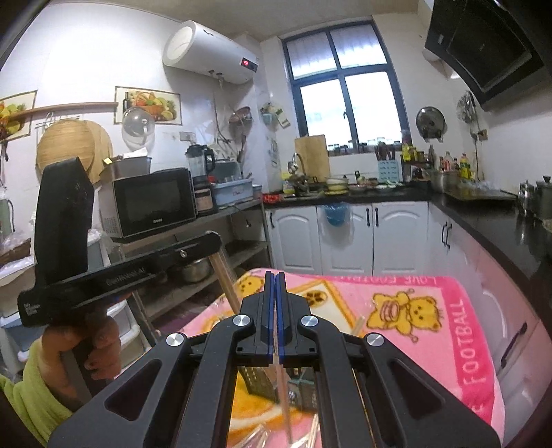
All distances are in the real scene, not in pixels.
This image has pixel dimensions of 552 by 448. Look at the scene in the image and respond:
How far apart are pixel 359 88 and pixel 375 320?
2113 mm

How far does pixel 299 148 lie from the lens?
1.99 m

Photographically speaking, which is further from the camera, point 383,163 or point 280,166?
point 280,166

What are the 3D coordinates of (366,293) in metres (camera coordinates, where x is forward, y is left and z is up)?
(0.583, -0.285, -0.207)

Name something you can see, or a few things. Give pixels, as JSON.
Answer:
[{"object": "thin clear sleeve", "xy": [260, 437]}, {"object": "pink bear blanket", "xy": [466, 327]}]

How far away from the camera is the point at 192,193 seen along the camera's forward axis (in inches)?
39.53

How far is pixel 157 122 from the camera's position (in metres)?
1.21

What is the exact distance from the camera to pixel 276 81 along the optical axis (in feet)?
6.34

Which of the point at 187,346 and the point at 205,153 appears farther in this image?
the point at 205,153

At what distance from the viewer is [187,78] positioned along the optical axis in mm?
1365

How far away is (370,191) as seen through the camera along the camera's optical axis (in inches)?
57.18

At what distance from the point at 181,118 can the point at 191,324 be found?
59.15 inches

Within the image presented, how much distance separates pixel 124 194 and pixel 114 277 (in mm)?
882

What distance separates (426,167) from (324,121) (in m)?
1.11

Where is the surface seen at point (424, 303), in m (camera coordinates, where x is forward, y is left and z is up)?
(0.454, -0.422, -0.217)

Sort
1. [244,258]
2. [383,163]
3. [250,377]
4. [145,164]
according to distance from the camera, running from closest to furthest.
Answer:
[250,377], [145,164], [244,258], [383,163]

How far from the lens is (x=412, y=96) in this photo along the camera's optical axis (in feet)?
4.43

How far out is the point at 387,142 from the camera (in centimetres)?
166.9
